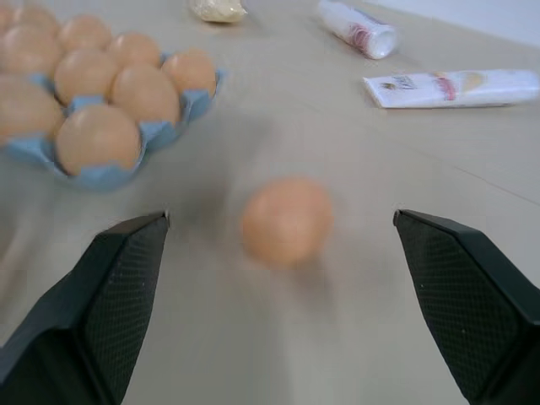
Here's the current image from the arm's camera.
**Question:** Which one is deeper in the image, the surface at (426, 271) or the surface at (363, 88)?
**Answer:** The surface at (363, 88)

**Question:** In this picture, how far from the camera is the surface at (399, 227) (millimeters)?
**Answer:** 103 mm

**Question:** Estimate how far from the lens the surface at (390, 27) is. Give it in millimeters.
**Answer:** 359 mm

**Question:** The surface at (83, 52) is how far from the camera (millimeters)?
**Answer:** 215 mm

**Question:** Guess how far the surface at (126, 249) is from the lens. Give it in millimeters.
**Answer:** 71 mm

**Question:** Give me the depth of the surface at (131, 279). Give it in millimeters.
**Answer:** 73 mm

